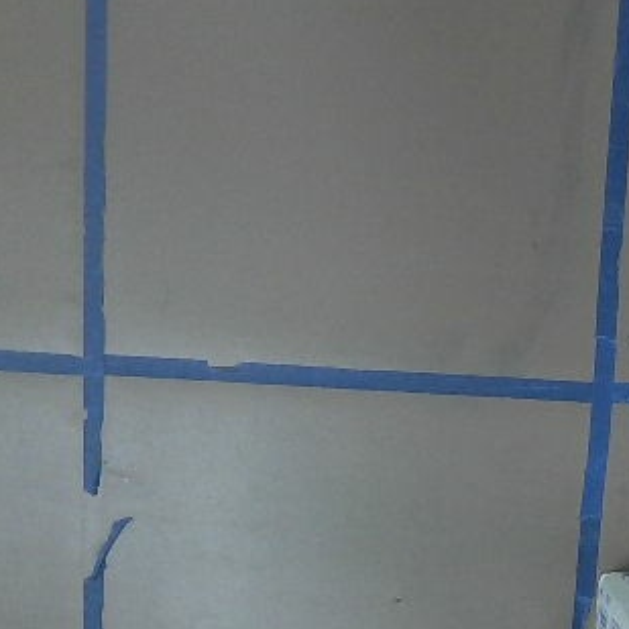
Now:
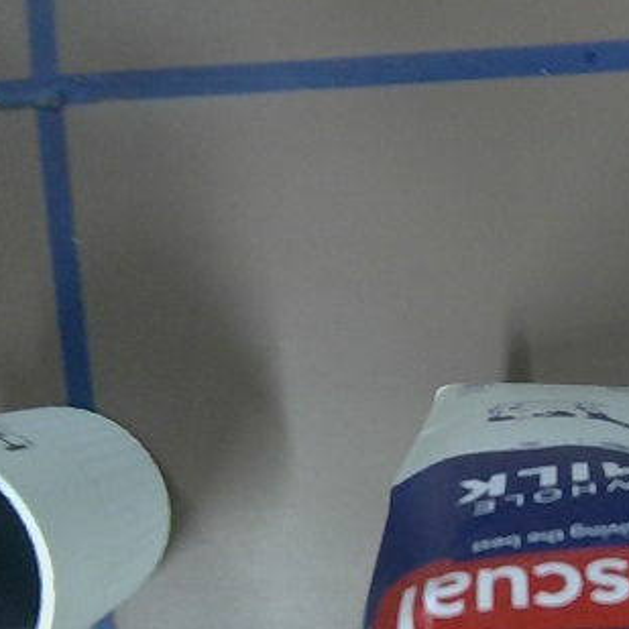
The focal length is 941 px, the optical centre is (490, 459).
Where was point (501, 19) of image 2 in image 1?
out of view
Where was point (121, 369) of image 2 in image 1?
[134, 53]
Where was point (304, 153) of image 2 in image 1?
out of view
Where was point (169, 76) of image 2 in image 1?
out of view
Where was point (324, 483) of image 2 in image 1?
[287, 164]
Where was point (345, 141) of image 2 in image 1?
out of view
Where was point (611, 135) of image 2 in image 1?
out of view
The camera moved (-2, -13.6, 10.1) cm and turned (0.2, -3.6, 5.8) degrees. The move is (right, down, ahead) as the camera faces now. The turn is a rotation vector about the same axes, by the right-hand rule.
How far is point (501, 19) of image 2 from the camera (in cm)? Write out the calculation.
Match in image 1: out of view, so can't triangulate
Depth: about 31.7 cm
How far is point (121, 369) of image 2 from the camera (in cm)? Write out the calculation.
Match in image 1: (134, 53)
Lens distortion: small
Corrected for the turn = (134, 53) rotated by (-0.2, 3.6, -5.8) degrees = (163, 100)
Parallax in y = 100 - 369 = -269 px
Pixels from centre = 100 - 459 = -359 px
Depth = (focal length * move down - pixels from centre * move ahead) / parallax = (941 * (-13.6) - (-359) * 10.1) / (-269) = (-12797.6 - (-3625.9)) / (-269) = -9171.7 / (-269) = 34.1 cm
